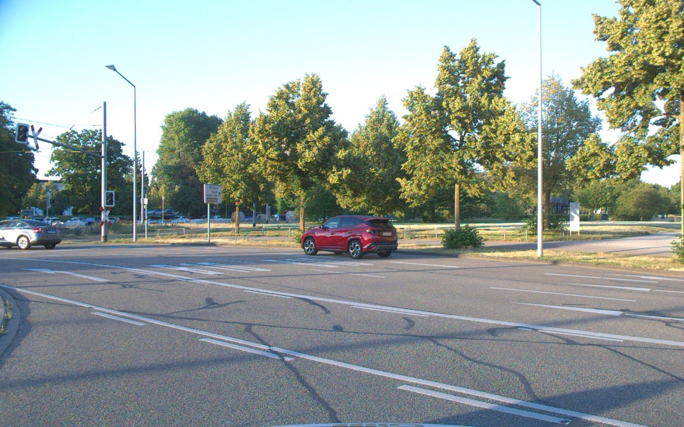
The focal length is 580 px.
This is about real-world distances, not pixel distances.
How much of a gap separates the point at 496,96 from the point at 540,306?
17.6 metres

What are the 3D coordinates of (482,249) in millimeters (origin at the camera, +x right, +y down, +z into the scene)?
(6092, 1689, 25924)

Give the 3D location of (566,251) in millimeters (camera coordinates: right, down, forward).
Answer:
(9556, 1709, 25126)

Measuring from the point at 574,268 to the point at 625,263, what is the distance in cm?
175

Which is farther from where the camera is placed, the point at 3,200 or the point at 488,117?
the point at 3,200

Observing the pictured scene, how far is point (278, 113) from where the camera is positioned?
3225cm

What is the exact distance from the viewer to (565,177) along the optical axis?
106ft

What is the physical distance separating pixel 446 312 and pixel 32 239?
25.2 m

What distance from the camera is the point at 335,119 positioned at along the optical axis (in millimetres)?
34016

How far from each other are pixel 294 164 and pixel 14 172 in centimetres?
4214

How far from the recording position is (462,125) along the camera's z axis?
27101 millimetres

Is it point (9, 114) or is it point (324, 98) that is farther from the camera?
point (9, 114)

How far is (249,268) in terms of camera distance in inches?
685

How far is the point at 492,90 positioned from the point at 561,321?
20.9 m

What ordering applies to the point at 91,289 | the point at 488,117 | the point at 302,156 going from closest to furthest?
the point at 91,289, the point at 488,117, the point at 302,156

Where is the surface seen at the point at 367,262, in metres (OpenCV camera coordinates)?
(0.71, 1.77, 20.33)

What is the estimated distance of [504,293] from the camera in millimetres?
11940

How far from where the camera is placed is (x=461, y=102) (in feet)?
80.8

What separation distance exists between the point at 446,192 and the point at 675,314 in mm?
55342

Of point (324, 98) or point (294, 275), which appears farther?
point (324, 98)

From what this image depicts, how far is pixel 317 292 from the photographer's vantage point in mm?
11876

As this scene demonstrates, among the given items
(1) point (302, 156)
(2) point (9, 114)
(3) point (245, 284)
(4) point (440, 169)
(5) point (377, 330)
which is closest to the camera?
(5) point (377, 330)

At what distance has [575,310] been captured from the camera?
32.3ft
